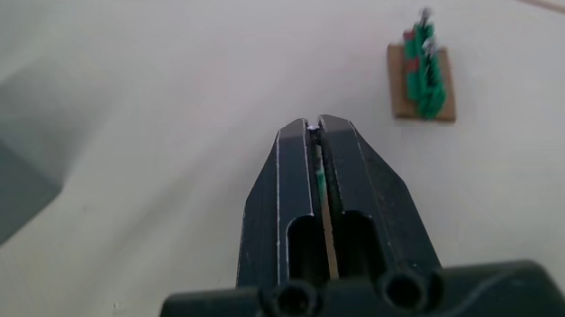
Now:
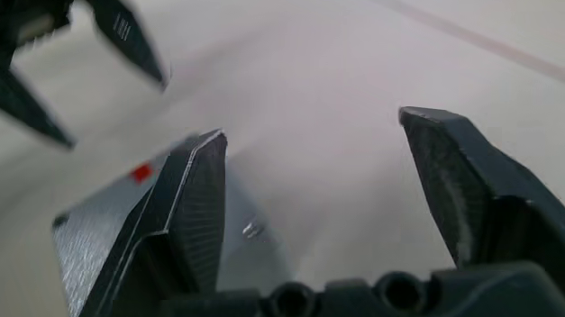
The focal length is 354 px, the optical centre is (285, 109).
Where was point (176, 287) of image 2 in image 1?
on the gripper
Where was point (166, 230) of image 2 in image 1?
on the gripper
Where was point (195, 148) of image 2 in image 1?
on the gripper
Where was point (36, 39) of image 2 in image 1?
out of view
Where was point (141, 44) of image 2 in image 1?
out of view
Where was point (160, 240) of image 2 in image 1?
on the gripper
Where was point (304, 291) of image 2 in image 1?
on the gripper
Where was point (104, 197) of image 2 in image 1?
out of view
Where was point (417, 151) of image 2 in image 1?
on the gripper
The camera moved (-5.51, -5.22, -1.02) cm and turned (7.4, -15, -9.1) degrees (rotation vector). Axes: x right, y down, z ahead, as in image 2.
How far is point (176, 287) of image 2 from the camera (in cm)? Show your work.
Same point in image 1: it moves with the camera, so can't triangulate
Estimated depth ≈ 6.7 cm
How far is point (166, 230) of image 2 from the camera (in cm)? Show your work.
Same point in image 1: it moves with the camera, so can't triangulate
Estimated depth ≈ 6.1 cm
